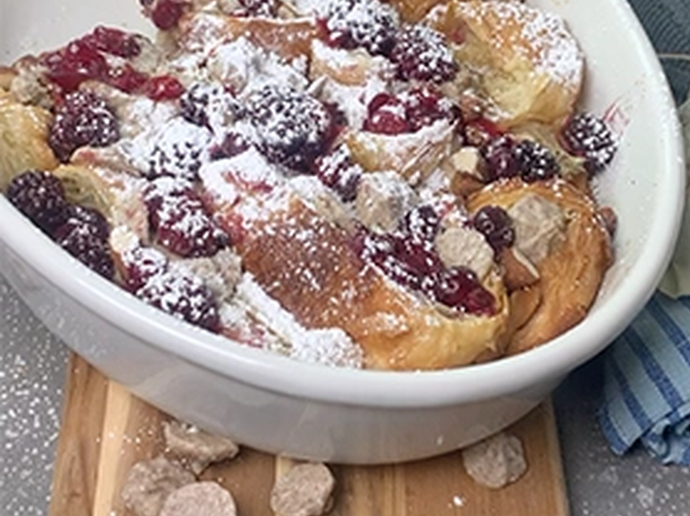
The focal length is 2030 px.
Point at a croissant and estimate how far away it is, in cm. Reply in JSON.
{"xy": [549, 256], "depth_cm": 86.9}
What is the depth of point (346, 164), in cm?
87.8
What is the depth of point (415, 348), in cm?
81.1
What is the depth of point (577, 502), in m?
0.878
